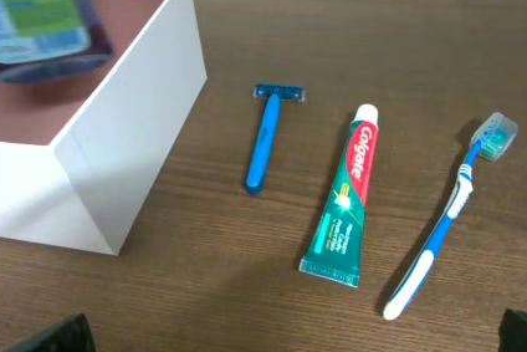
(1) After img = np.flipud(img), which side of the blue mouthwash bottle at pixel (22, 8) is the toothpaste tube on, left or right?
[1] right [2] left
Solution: [1]
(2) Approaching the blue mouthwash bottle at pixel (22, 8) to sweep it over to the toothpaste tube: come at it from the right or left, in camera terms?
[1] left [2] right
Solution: [1]
